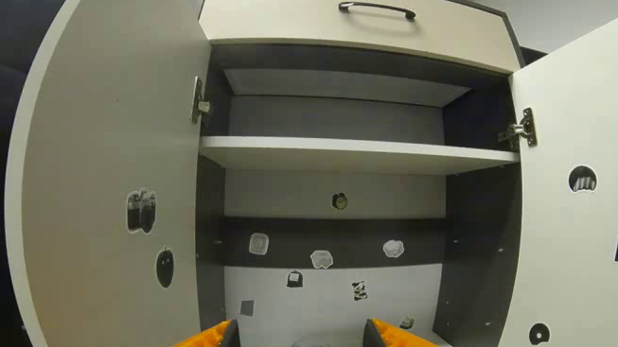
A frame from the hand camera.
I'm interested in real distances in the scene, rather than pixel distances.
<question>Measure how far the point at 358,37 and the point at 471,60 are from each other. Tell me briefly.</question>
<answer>Roughly 19.9 centimetres.</answer>
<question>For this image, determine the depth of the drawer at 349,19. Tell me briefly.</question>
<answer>About 43.6 centimetres.</answer>
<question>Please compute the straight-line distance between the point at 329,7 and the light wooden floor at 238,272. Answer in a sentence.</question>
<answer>I can't answer that: there isn't a light wooden floor in the photo.</answer>
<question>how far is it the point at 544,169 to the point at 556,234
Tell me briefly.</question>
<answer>I'd say 11.1 centimetres.</answer>
